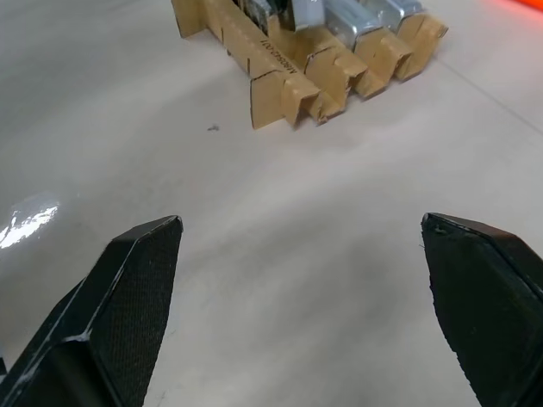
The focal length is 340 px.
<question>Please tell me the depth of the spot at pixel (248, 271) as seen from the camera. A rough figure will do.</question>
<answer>Looks like 21 cm.</answer>
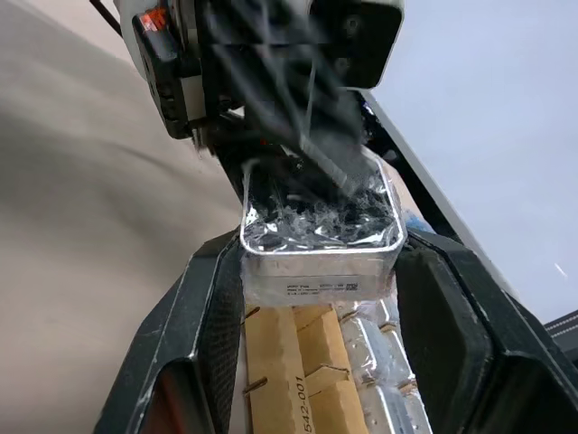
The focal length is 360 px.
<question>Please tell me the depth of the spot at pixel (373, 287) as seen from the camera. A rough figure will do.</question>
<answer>Looks like 9 cm.</answer>
